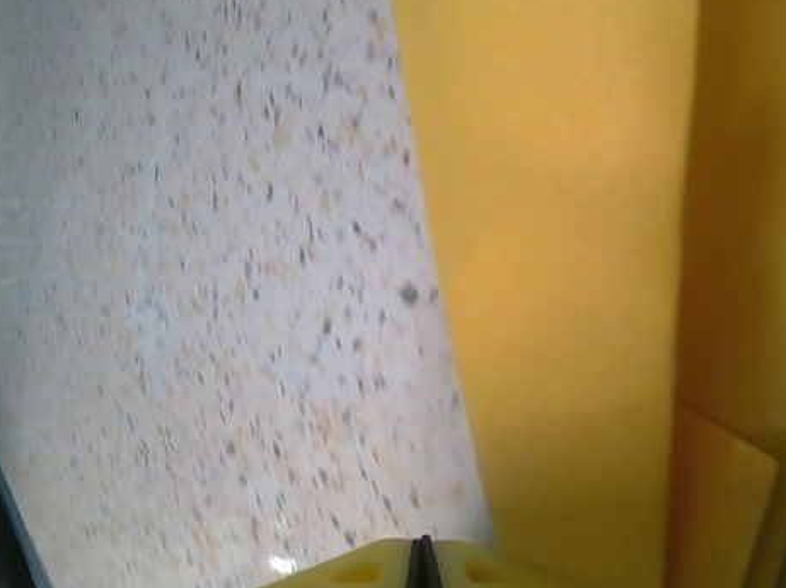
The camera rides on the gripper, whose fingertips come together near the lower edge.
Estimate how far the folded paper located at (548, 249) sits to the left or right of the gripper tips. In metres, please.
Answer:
Right 0.014m
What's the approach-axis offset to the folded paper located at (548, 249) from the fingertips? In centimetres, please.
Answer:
Around 0.5cm
